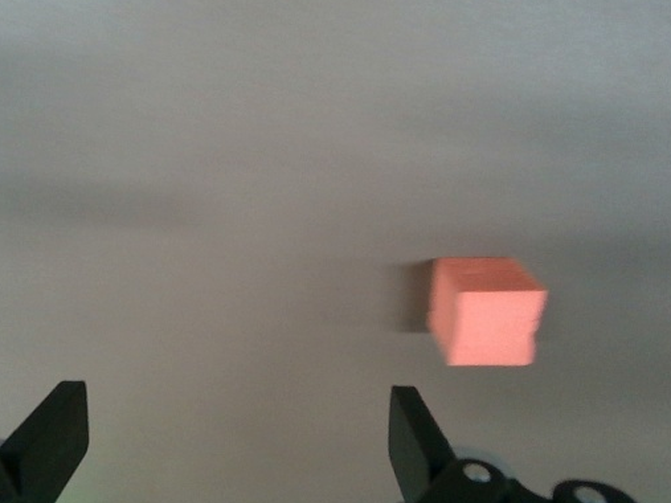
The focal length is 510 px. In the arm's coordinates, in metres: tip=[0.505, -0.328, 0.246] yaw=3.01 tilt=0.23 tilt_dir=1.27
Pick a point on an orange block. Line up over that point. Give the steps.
Orange block: pixel (486, 306)
Spot straight below the gripper: (270, 200)
Gap right in the image ≈ 0.155 m
Gap up in the image ≈ -0.063 m
Image right, in the arm's axes = (cos(yaw), sin(yaw)) = (cos(3.01), sin(3.01)) = (-0.991, 0.131)
Image up, in the arm's axes = (-sin(yaw), cos(yaw)) = (-0.131, -0.991)
Move = gap right × image right + gap up × image up = 0.155 × (-0.991, 0.131) + (-0.063) × (-0.131, -0.991) = (-0.145, 0.083) m
New position = tip + move = (0.505, -0.328) + (-0.145, 0.083) = (0.360, -0.245) m
Distance to move = √((-0.145)² + 0.083²) = 0.167 m
Already lined up (within 0.02 m)? 0.167 ≥ 0.02, so no
